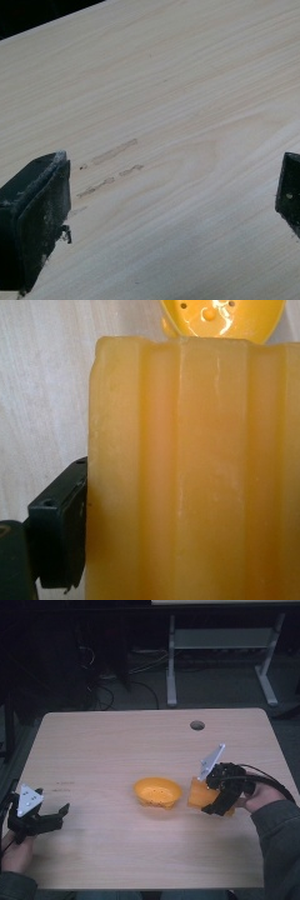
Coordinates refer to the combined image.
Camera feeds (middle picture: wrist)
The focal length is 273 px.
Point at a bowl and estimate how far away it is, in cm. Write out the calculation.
Pixel: (221, 319)
Opposite edges: (163, 321), (278, 321)
Size in the image = 278 − 163 = 115 px
True size ≈ 7.9 cm
Distance = focal length × true size ÷ size in the image = 273 × 7.9 ÷ 115 = 18.8 cm
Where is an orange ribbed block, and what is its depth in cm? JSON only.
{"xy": [210, 469], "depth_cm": 7.1}
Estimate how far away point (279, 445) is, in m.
0.073
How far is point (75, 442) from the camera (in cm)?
18.6
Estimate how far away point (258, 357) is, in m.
0.073
